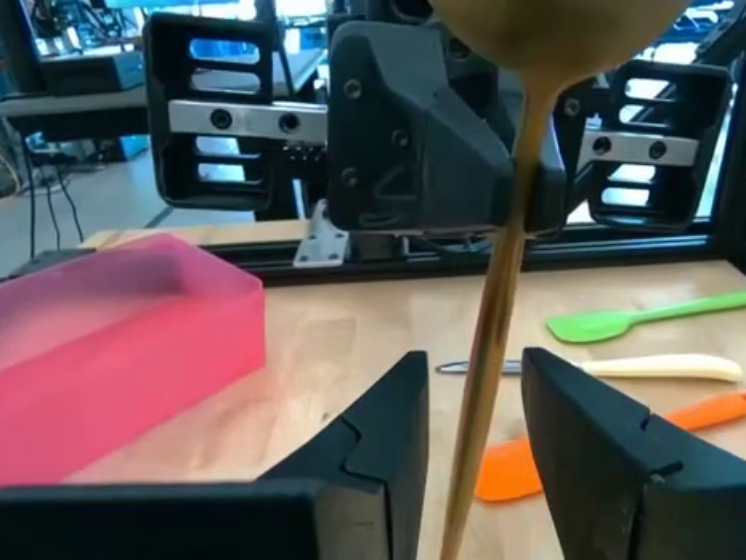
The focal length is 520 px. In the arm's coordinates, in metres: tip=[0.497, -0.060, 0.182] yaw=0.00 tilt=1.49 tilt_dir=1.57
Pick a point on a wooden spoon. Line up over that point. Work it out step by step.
Wooden spoon: at (557, 31)
Where the gripper would land: (469, 366)
Error right in the picture ≈ 0.016 m
Error up in the picture ≈ 0.001 m
Picture right, in the arm's axes = (cos(yaw), sin(yaw)) = (cos(0.00), sin(0.00)) = (1.000, 0.000)
Picture up, in the arm's axes = (-sin(yaw), cos(yaw)) = (0.000, 1.000)
Move = error right · picture right + error up · picture up = 0.016 · (1.000, 0.000) + 0.001 · (0.000, 1.000) = (0.016, 0.001) m
New position = tip + move = (0.497, -0.060) + (0.016, 0.001) = (0.513, -0.059) m
Length of the move = √(0.016² + 0.001²) = 0.016 m
Lined up before the move (within 0.02 m)? 0.016 < 0.02, so yes
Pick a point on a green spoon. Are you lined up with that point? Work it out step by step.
Green spoon: at (583, 328)
Where the gripper would land: (469, 366)
Error right in the picture ≈ 0.120 m
Error up in the picture ≈ 0.292 m
Picture right, in the arm's axes = (cos(yaw), sin(yaw)) = (cos(0.00), sin(0.00)) = (1.000, 0.000)
Picture up, in the arm's axes = (-sin(yaw), cos(yaw)) = (0.000, 1.000)
Move = error right · picture right + error up · picture up = 0.120 · (1.000, 0.000) + 0.292 · (0.000, 1.000) = (0.120, 0.292) m
New position = tip + move = (0.497, -0.060) + (0.120, 0.292) = (0.617, 0.232) m
Length of the move = √(0.120² + 0.292²) = 0.316 m
Lined up (within 0.02 m)? 0.316 ≥ 0.02, so no
